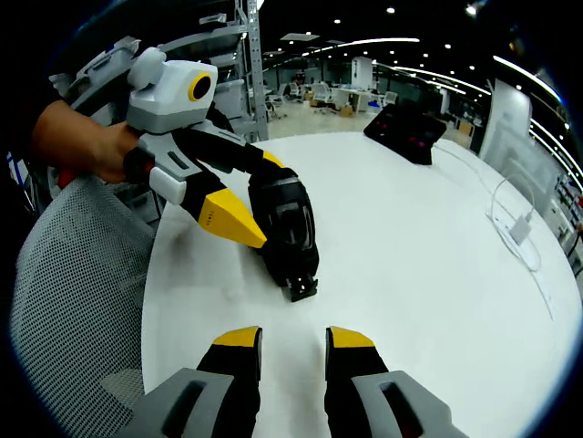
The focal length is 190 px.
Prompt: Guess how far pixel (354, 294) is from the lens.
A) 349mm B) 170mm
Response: B

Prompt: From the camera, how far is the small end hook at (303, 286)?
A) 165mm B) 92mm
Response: A

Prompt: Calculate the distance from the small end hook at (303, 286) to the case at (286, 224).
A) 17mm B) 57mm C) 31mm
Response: B

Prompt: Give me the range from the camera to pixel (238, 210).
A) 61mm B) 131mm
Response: B

